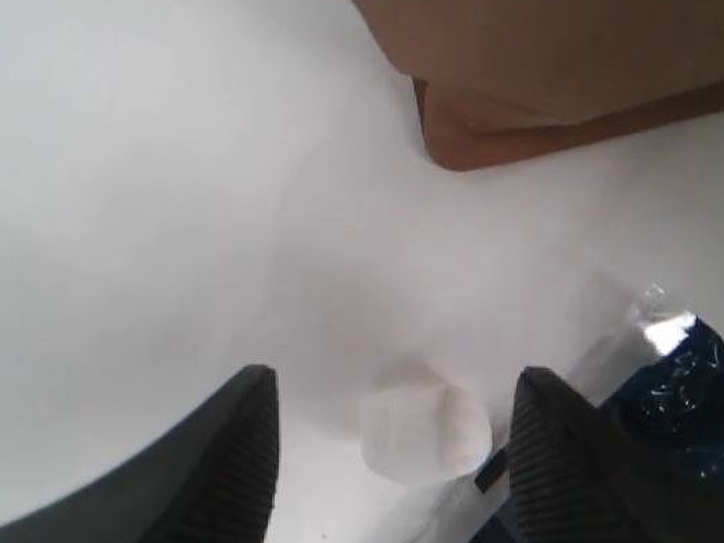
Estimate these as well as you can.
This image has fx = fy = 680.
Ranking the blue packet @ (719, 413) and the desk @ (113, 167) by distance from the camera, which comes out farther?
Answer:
the desk
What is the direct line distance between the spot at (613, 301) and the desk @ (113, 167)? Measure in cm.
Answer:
about 14.1 cm
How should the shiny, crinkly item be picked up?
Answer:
Pinch it gently, since its thin wrapping could tear or its contents could be crushed.
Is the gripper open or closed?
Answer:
The gripper is open, with a clear gap between its two dark fingers.
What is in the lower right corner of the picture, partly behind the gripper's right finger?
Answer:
It is a shiny dark blue packet with a silvery end.
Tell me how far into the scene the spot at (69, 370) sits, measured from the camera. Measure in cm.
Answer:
about 19.2 cm
